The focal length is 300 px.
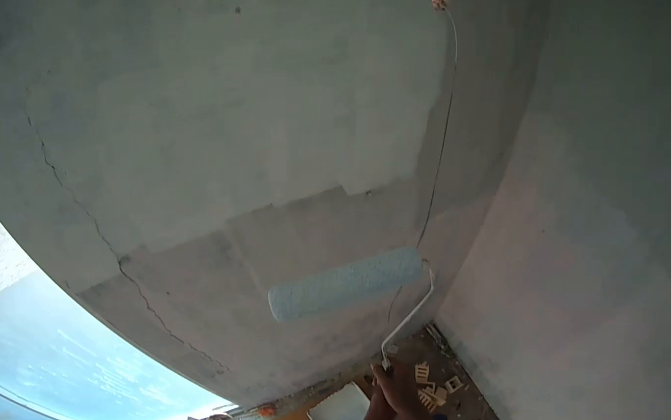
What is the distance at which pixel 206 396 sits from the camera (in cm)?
149.0

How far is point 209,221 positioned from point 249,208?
104 millimetres

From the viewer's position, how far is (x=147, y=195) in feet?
1.767

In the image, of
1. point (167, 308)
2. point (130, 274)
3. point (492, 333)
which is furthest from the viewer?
point (492, 333)

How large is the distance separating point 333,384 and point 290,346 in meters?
0.936

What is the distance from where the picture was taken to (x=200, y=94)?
46.3 centimetres

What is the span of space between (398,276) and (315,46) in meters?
0.431

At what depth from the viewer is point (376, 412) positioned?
472mm

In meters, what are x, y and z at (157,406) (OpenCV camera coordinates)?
(-1.166, 1.260, 1.390)

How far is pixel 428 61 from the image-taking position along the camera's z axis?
0.648 m

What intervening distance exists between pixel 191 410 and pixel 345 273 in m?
2.044

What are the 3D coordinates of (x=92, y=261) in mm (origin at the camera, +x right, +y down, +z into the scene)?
(-590, 116, 545)

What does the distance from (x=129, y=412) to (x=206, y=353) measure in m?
1.068

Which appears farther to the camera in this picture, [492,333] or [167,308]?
[492,333]

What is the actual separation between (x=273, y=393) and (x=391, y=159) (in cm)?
183.8

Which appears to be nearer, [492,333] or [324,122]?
[324,122]

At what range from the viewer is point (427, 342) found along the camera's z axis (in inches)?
90.03

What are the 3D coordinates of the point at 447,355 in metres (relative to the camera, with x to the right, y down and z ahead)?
(0.945, 1.202, 2.186)

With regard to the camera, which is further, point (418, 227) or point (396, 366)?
point (418, 227)

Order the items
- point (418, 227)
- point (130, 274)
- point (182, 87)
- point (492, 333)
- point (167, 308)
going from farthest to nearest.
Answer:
point (492, 333), point (418, 227), point (167, 308), point (130, 274), point (182, 87)

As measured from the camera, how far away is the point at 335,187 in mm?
807

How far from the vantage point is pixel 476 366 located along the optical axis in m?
1.854

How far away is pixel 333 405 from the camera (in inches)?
48.66
